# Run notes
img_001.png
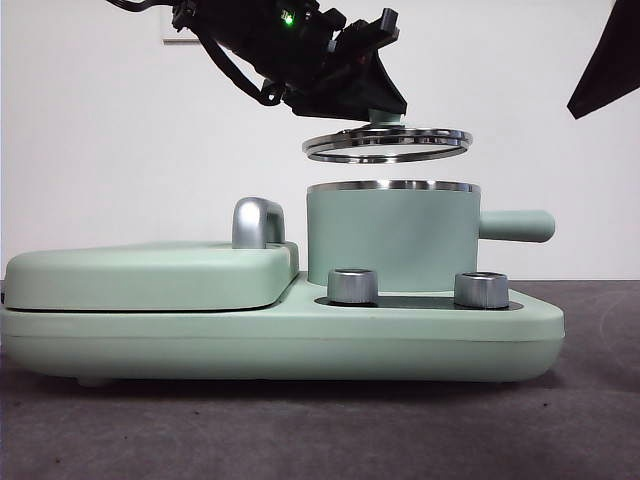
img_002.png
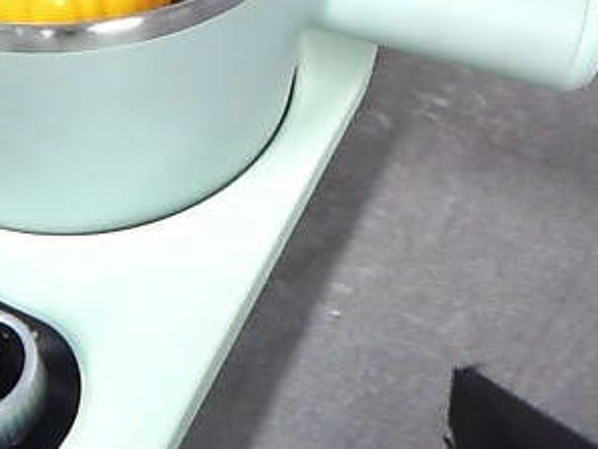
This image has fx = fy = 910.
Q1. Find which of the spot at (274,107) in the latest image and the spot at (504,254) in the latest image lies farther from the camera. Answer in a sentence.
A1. The spot at (504,254) in the latest image is further away.

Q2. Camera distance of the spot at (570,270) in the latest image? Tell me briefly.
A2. Looks like 357 mm.

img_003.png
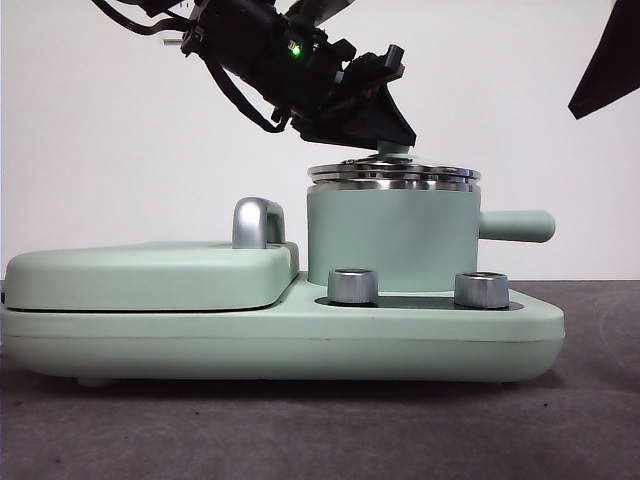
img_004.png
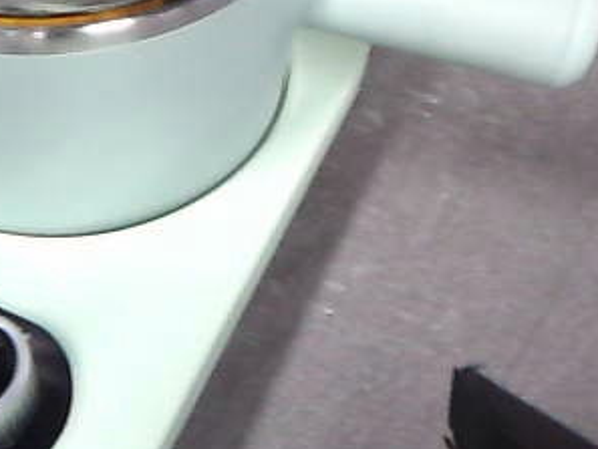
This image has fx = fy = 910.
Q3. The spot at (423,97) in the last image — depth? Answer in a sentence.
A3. I'd say 400 mm.

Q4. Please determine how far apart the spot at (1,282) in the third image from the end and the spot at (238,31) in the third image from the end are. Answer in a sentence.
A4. It comes to 103 mm.

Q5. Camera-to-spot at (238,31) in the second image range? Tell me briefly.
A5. Estimated at 233 mm.

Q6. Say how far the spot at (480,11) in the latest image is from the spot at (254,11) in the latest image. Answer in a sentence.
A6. They're about 65 mm apart.

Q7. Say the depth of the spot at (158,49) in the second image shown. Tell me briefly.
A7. Approximately 219 mm.

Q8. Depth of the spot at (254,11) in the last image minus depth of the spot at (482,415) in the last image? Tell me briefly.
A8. by 124 mm

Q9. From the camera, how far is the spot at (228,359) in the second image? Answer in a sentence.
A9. I'd say 319 mm.

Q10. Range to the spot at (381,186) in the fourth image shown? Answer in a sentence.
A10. That's 370 mm.

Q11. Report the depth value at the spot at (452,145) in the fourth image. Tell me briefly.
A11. Roughly 386 mm from the viewpoint.

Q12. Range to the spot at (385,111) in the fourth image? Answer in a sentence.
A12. The spot at (385,111) in the fourth image sits about 393 mm away.

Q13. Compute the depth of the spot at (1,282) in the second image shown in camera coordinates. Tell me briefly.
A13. 262 mm, roughly.

